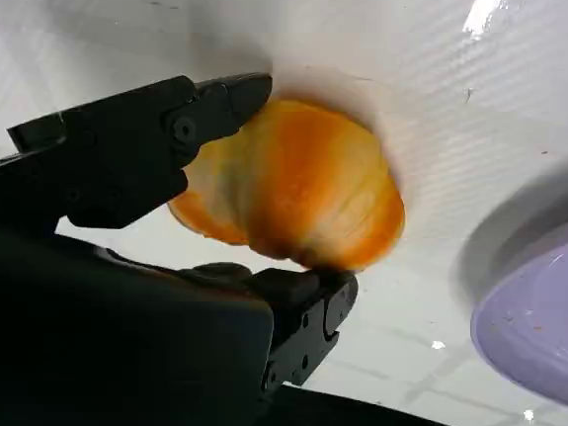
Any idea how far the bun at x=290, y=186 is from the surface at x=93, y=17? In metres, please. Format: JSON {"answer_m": 0.102}
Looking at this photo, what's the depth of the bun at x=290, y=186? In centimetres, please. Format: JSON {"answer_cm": 12.7}
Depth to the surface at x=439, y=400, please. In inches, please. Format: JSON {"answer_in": 13.0}
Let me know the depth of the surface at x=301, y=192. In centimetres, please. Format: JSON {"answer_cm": 12.7}
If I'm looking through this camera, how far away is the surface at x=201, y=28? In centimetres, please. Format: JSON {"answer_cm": 13.7}
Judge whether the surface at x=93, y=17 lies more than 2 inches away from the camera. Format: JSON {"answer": true}
